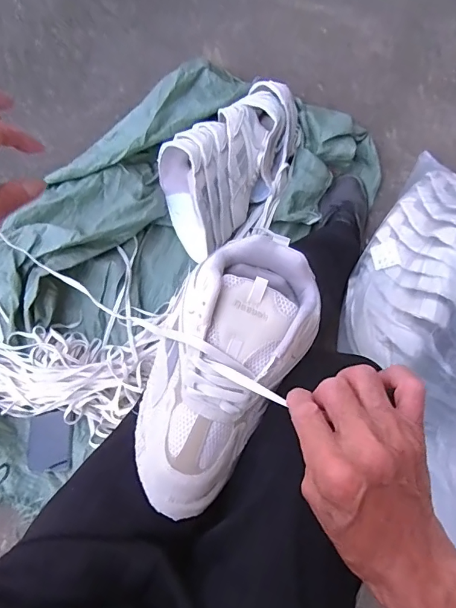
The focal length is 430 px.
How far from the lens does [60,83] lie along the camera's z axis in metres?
0.998

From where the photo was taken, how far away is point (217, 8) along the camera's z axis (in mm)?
1064

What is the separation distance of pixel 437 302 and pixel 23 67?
41.00 inches

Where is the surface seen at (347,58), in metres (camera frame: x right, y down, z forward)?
(0.289, -0.596, 1.044)

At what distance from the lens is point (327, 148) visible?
0.849 metres

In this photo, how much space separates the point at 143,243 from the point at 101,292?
127 millimetres

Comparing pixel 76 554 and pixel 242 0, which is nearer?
pixel 76 554

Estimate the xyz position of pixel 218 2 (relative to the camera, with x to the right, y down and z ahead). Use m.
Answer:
(-0.023, -0.750, 1.069)

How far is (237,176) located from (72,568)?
0.660 metres

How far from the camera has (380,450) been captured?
0.248 meters

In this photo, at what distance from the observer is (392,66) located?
1028 mm

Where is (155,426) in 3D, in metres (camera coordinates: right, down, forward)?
(-0.064, 0.108, 0.379)

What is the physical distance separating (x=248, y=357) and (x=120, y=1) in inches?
43.81

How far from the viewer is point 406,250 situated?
711 mm

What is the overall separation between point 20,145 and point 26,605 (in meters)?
0.372

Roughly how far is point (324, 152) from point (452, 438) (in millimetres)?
563

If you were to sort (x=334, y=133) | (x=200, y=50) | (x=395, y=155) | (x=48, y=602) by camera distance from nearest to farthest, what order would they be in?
(x=48, y=602) < (x=334, y=133) < (x=395, y=155) < (x=200, y=50)

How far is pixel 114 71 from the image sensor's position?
1015mm

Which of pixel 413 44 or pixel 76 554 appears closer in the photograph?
pixel 76 554

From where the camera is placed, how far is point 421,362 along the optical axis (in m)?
0.614

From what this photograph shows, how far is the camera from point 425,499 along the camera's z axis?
266mm

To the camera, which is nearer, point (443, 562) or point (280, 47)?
point (443, 562)

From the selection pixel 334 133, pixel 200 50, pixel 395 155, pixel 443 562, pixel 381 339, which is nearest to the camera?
pixel 443 562
